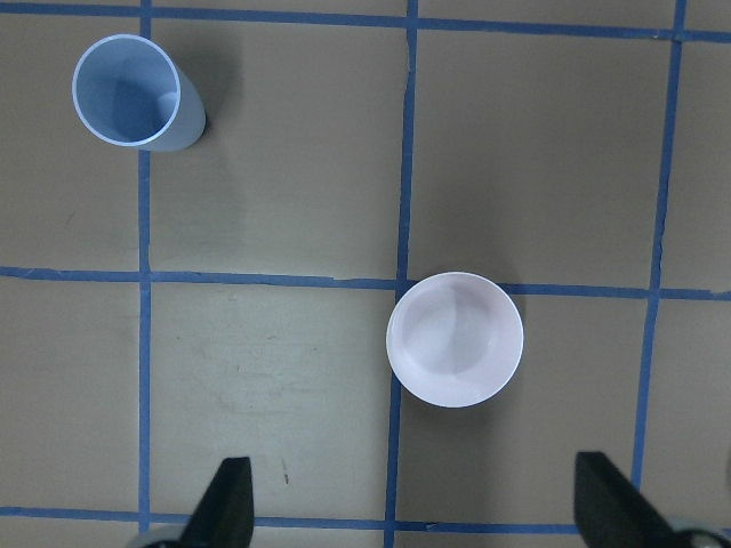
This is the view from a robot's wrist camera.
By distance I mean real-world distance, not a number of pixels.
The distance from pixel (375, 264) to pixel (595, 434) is 27 centimetres.
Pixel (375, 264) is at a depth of 50 centimetres.
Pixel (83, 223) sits 49 centimetres from the camera.
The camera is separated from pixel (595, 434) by 51 centimetres.
